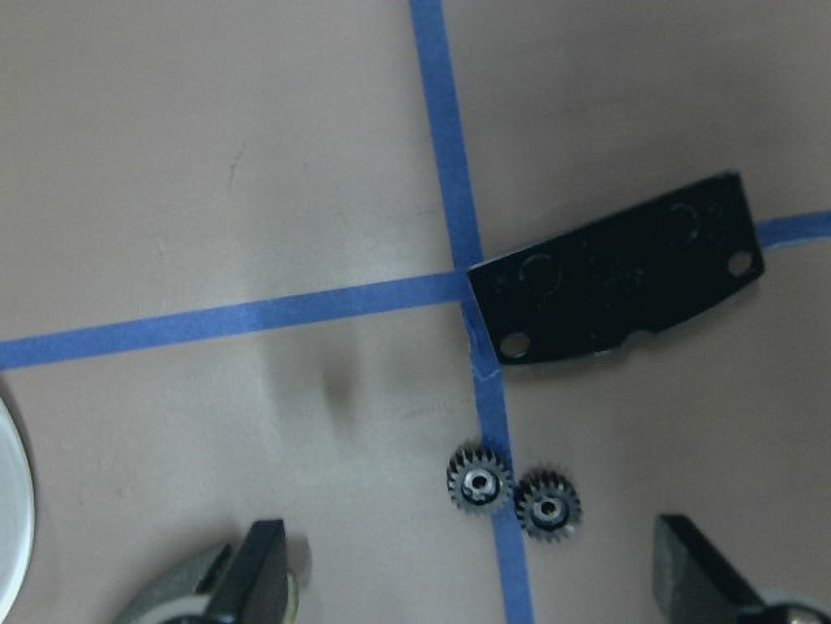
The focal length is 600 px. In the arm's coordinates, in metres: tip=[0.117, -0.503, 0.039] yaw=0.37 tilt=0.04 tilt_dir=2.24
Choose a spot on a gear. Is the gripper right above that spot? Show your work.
Gear: pixel (481, 481)
Where the gripper would land: (458, 472)
Gap right in the image ≈ 0.008 m
Gap up in the image ≈ -0.004 m
Image right, in the arm's axes = (cos(yaw), sin(yaw)) = (cos(0.37), sin(0.37)) = (0.932, 0.362)
Image up, in the arm's axes = (-sin(yaw), cos(yaw)) = (-0.362, 0.932)
Move = gap right × image right + gap up × image up = 0.008 × (0.932, 0.362) + (-0.004) × (-0.362, 0.932) = (0.009, -0.001) m
Goal = tip + move = (0.117, -0.503) + (0.009, -0.001) = (0.126, -0.504) m
Distance to move = √(0.009² + (-0.001)²) = 0.009 m
Lined up (within 0.02 m)? 0.009 < 0.02, so yes
